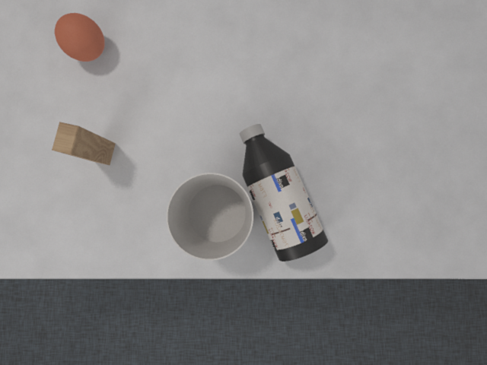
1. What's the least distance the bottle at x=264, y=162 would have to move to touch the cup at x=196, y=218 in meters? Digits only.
0.007
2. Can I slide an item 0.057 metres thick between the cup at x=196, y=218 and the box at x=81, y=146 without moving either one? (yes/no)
Yes
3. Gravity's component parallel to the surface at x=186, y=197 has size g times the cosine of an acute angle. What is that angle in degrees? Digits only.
5
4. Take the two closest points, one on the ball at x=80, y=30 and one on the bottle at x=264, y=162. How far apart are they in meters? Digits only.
0.217
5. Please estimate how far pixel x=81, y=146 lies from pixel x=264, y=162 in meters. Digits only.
0.205
